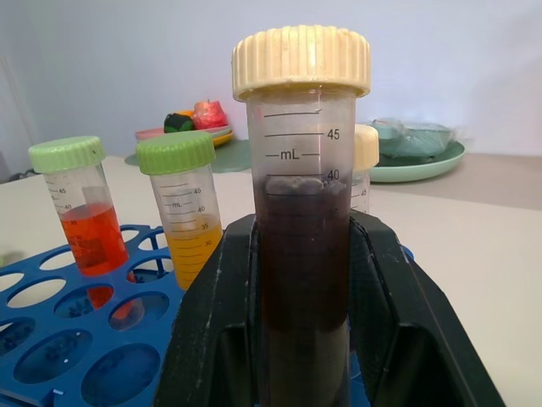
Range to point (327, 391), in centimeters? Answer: Point (327, 391) sits about 8.9 centimeters away.
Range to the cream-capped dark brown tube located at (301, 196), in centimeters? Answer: The cream-capped dark brown tube located at (301, 196) sits about 7.5 centimeters away.
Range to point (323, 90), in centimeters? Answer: Point (323, 90) sits about 7.1 centimeters away.
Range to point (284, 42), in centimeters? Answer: Point (284, 42) sits about 6.7 centimeters away.
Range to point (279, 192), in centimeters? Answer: Point (279, 192) sits about 7.7 centimeters away.
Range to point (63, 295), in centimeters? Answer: Point (63, 295) sits about 17.0 centimeters away.
